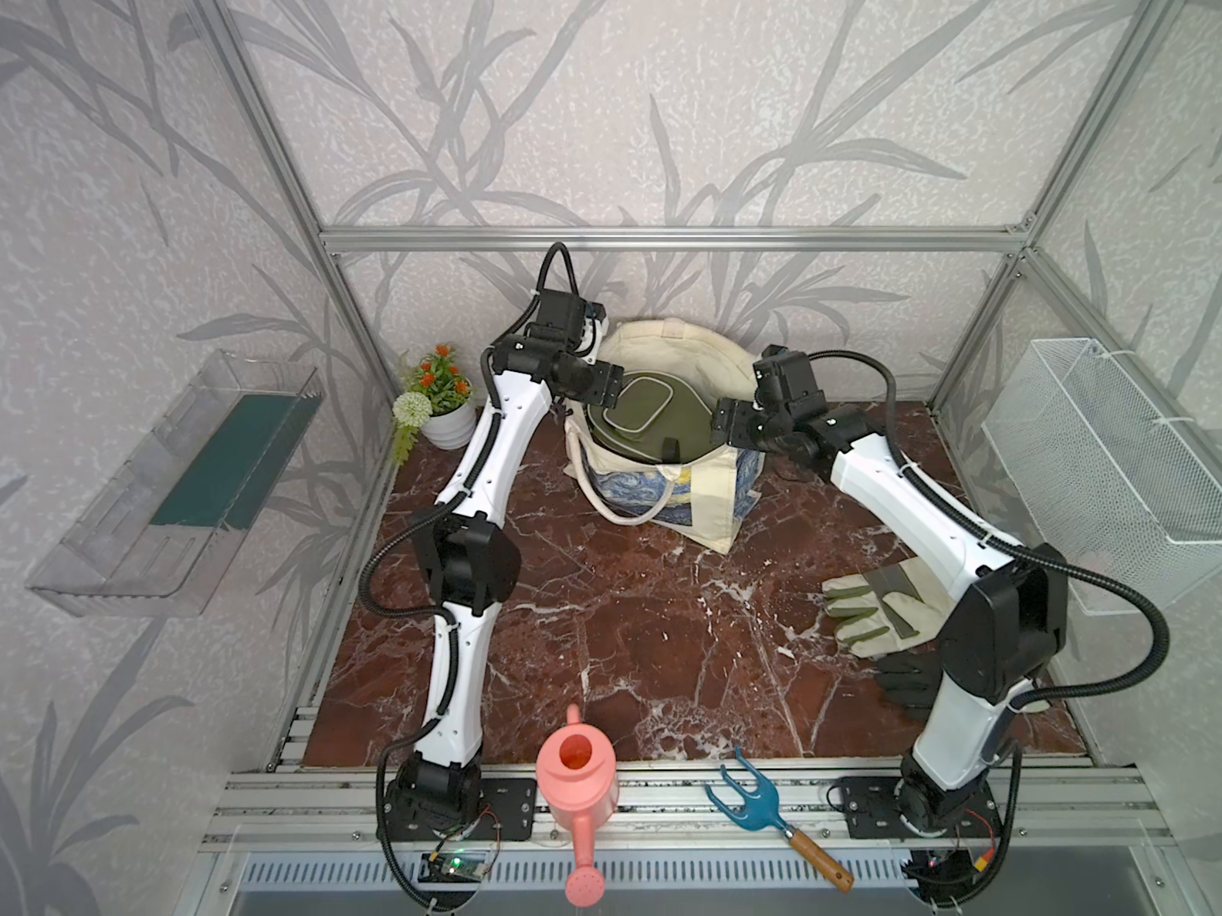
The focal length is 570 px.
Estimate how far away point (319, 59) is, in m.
0.773
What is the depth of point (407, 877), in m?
0.705
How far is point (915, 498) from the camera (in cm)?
53.8
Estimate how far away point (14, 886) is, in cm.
51.8
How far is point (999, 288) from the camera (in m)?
1.028
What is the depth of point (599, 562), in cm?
99.1
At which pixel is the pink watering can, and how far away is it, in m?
(578, 785), 0.669 m
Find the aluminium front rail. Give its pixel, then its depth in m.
(1101, 800), 0.769 m
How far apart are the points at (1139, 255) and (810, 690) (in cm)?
76.5
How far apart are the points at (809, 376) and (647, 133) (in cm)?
47.9
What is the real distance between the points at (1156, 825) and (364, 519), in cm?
131.6
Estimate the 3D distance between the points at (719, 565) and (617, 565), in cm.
17.8
